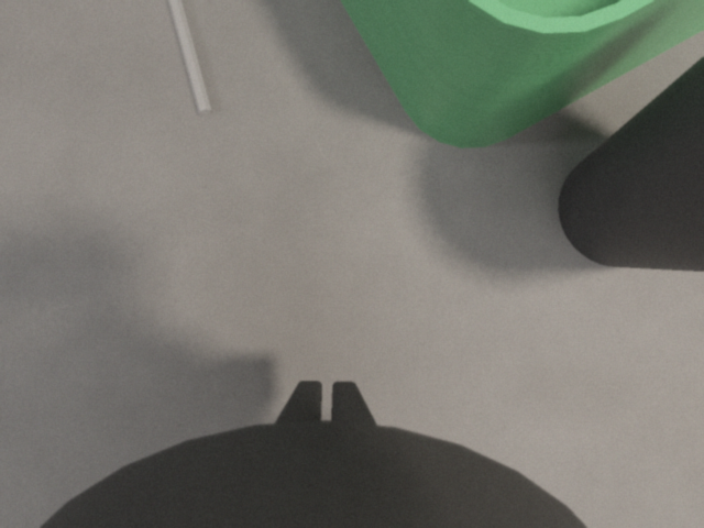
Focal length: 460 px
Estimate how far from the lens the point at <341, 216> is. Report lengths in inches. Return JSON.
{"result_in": 7.3}
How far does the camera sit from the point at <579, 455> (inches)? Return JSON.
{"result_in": 7.0}
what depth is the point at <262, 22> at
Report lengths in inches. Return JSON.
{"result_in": 7.5}
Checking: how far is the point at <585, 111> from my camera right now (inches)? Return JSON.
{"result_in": 7.4}
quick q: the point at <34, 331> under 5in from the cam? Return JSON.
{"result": false}
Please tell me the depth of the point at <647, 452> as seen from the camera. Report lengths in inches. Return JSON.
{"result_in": 7.0}
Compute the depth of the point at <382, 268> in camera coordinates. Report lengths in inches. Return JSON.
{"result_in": 7.2}
